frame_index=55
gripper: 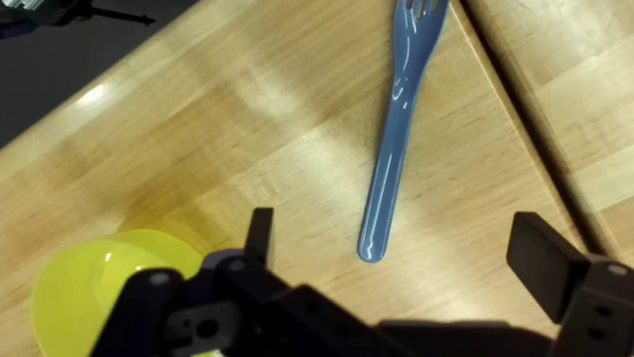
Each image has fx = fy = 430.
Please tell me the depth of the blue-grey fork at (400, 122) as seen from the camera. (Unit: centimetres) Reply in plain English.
Maybe 24.3 cm.
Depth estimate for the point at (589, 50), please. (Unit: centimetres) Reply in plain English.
That's 22.6 cm.
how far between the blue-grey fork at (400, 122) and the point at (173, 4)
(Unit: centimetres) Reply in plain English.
Approximately 111.3 cm.
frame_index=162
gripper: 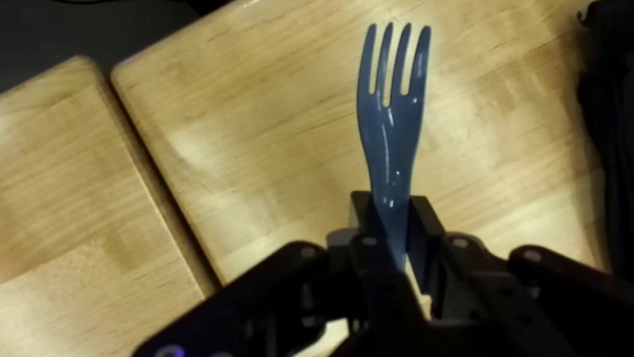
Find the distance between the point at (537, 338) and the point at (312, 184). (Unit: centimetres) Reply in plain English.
Approximately 17.8 cm.
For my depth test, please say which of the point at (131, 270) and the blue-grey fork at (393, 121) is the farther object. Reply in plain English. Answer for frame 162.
the point at (131, 270)
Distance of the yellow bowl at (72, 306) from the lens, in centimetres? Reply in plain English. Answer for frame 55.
Estimated at 29.1 cm.
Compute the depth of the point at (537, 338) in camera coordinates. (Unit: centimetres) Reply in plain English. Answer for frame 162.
8.3 cm.
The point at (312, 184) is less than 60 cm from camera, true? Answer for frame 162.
Yep
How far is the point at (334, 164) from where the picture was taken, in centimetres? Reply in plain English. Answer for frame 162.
About 25.1 cm.
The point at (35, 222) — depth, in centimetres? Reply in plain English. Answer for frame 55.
The depth is 30.9 cm.
